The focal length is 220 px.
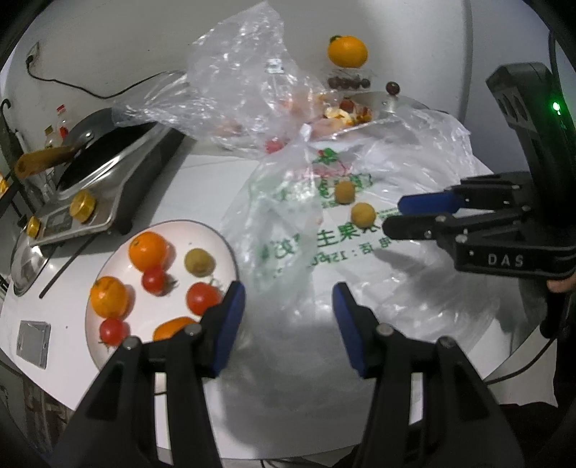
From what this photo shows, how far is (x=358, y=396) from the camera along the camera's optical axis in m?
0.115

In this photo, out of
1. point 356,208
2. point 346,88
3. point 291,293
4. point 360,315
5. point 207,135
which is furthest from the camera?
point 346,88

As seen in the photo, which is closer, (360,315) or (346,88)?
(360,315)

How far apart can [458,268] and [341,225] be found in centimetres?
14.9

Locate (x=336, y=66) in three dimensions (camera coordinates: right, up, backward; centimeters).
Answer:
(12.7, 42.8, -44.0)

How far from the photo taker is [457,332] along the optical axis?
130 mm

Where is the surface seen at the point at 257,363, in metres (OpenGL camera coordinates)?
(-0.022, -0.096, -0.141)

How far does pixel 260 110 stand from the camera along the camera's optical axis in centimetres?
29.7

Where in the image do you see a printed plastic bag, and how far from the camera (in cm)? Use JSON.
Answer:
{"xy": [306, 252], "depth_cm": 20.9}

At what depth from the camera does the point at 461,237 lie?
85 mm

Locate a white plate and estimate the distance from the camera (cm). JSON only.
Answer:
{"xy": [228, 254], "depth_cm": 17.9}

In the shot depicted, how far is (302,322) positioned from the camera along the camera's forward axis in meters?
0.162

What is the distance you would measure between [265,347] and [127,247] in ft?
0.608

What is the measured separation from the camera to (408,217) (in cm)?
13.3

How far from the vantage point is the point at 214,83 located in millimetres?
252

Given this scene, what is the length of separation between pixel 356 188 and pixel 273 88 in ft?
0.678

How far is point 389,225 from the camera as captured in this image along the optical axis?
0.482 ft

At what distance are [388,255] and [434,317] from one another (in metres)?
0.076

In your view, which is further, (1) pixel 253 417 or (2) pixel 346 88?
(2) pixel 346 88
